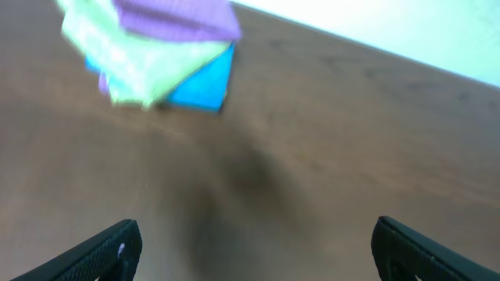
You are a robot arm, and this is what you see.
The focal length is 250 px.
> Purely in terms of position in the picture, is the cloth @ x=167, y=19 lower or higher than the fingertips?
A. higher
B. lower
A
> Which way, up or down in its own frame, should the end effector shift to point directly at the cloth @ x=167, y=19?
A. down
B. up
B
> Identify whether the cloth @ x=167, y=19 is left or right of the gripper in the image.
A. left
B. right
A
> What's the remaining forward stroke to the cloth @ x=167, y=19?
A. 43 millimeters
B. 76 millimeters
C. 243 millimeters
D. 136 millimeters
C
